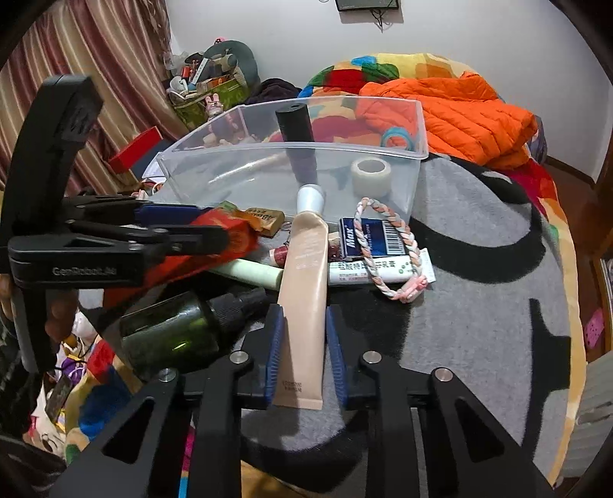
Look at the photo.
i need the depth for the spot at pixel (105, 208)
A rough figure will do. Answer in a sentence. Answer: The distance between the lens and the spot at pixel (105, 208) is 13 cm.
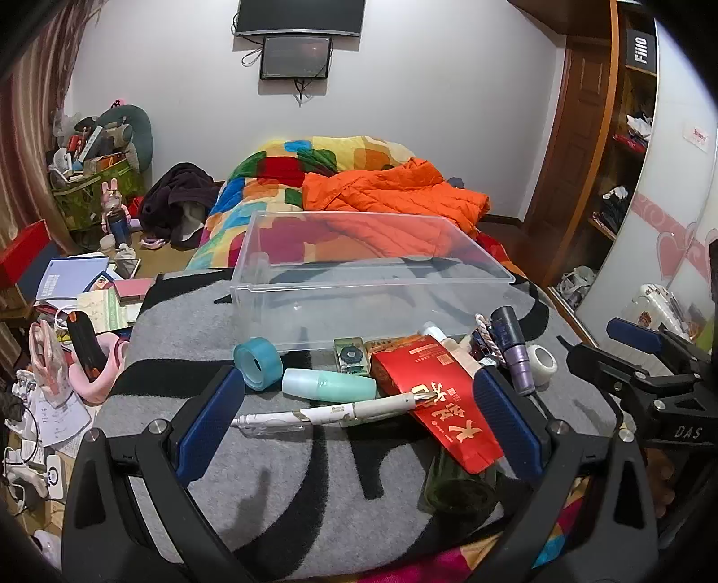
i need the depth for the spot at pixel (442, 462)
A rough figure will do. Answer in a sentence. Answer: The distance between the lens and the spot at pixel (442, 462) is 14 cm.
